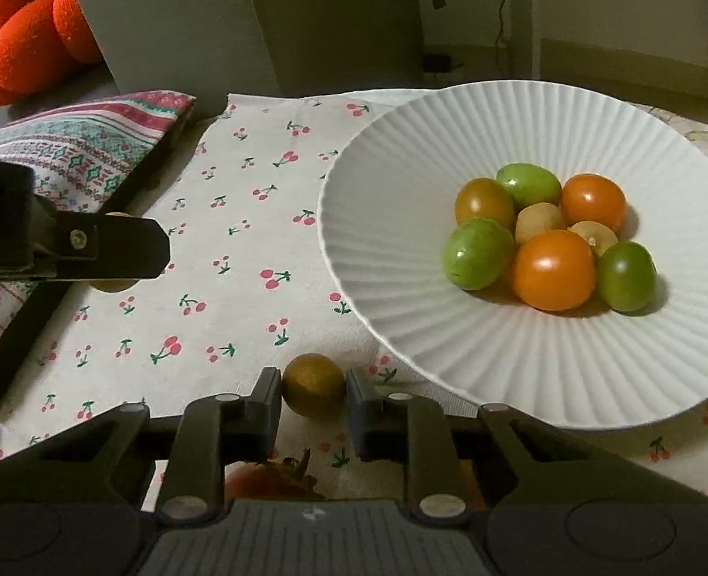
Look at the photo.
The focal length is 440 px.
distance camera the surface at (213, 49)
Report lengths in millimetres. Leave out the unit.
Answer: 309
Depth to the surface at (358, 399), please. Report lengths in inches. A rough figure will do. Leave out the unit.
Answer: 4
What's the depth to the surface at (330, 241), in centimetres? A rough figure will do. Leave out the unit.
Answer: 17
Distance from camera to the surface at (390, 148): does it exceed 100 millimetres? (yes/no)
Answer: Yes
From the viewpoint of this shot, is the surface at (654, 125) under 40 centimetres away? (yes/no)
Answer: Yes
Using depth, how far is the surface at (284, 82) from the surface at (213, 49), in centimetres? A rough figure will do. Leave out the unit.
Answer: 7
